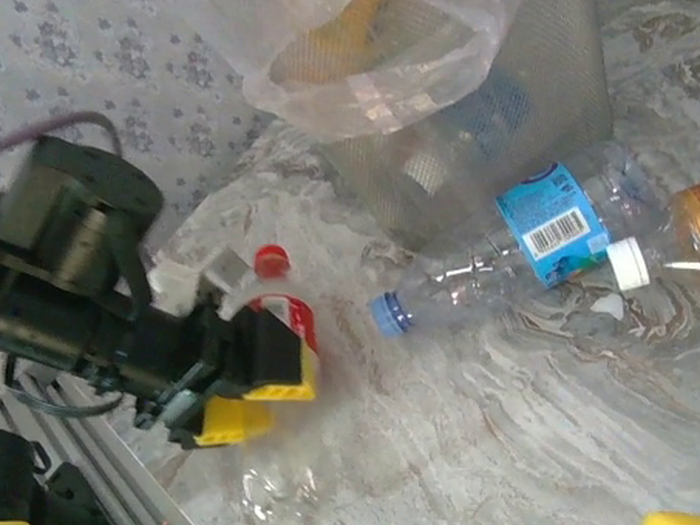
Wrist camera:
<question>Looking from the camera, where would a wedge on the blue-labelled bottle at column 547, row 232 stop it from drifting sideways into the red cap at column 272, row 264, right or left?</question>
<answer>left</answer>
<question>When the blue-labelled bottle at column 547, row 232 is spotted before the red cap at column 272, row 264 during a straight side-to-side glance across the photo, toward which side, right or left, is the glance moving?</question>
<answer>left</answer>
